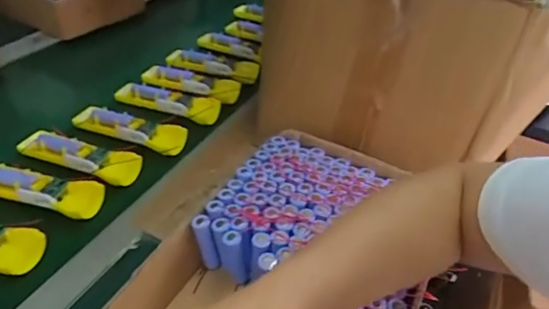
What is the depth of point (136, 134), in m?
0.648
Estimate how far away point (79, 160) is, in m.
0.599
